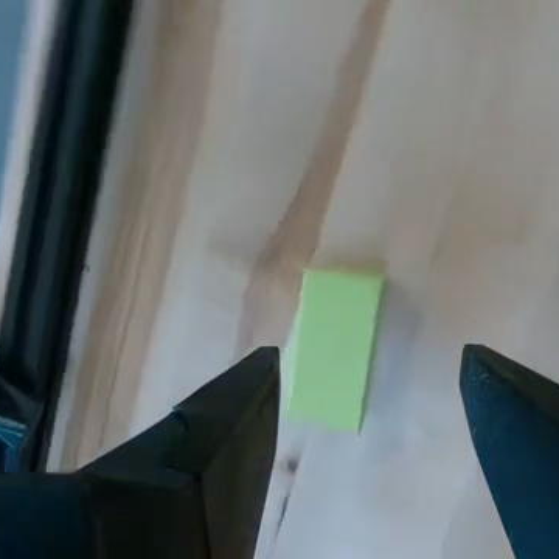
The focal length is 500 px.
> Any idea how wide the light green block is? Answer in a sentence.
The light green block measures 3.6 cm across.
> Estimate depth: the light green block. Answer in a sentence.
By my estimate, the light green block is 19.9 cm from the camera.
